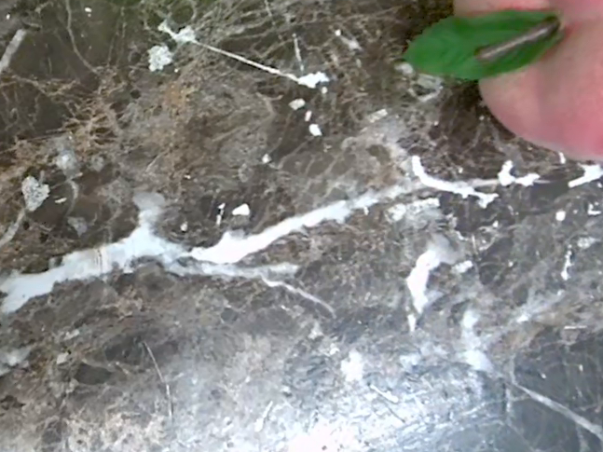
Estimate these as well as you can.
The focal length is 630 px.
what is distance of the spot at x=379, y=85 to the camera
0.247 m

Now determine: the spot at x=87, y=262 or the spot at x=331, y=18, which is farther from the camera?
the spot at x=331, y=18

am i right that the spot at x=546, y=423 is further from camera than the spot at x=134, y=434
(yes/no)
yes

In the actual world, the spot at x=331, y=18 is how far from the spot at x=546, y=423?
0.148 m

